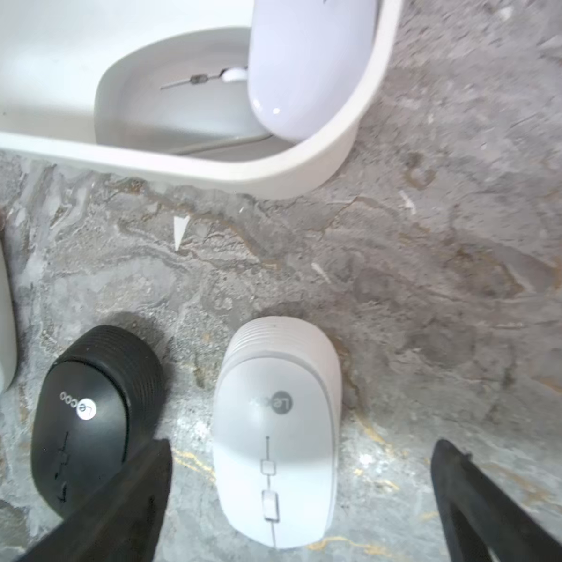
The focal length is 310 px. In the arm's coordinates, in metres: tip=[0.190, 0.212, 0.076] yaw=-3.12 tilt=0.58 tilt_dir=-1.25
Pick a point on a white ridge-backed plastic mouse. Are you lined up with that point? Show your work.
White ridge-backed plastic mouse: at (278, 389)
Going straight down, the gripper lands at: (321, 411)
Error right in the picture ≈ -0.018 m
Error up in the picture ≈ 0.008 m
Picture right, in the arm's axes = (cos(yaw), sin(yaw)) = (cos(-3.12), sin(-3.12)) = (-1.000, -0.022)
Picture up, in the arm's axes = (-sin(yaw), cos(yaw)) = (0.022, -1.000)
Move = error right × picture right + error up × picture up = -0.018 × (-1.000, -0.022) + 0.008 × (0.022, -1.000) = (0.018, -0.008) m
Target = tip + move = (0.190, 0.212) + (0.018, -0.008) = (0.208, 0.204) m
Length of the move = √(0.018² + (-0.008)²) = 0.01970 m
Lined up (within 0.02 m)? 0.01970 < 0.02, so yes
